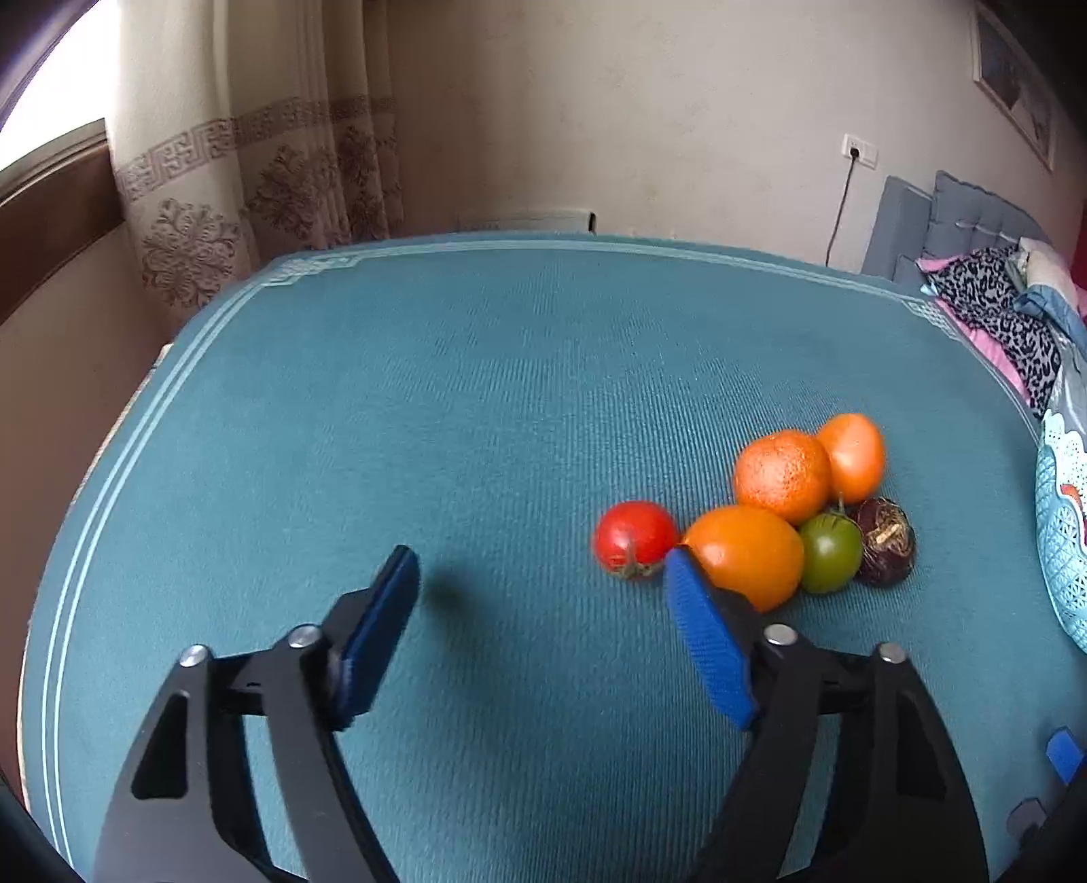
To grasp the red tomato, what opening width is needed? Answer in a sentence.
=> In reality, the red tomato is 2.7 centimetres wide.
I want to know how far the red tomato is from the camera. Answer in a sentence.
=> From the viewpoint of this photo, the red tomato is 12.2 centimetres away.
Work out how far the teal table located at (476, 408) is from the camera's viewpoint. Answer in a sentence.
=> From the lens, the teal table is about 18.1 centimetres away.
